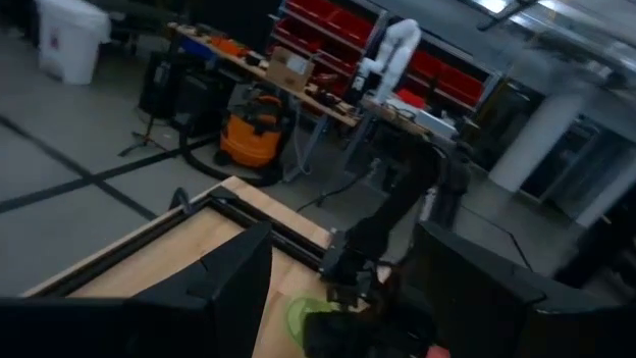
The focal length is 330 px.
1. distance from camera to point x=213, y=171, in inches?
Around 107 in
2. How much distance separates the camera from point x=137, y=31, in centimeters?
Around 352 cm
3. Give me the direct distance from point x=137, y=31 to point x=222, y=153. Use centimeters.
Around 181 cm
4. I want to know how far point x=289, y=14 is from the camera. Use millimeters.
Around 4501 mm
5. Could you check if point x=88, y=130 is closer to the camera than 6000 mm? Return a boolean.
True
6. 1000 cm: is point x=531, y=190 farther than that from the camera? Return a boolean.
False
